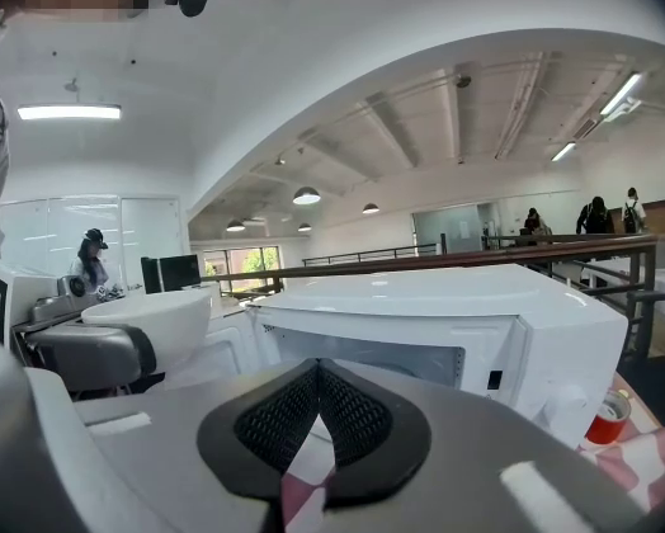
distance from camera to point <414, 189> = 466 centimeters
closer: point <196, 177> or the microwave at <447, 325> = the microwave at <447, 325>
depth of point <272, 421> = 7 centimeters
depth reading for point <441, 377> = 32 centimeters
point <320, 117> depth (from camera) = 125 centimeters
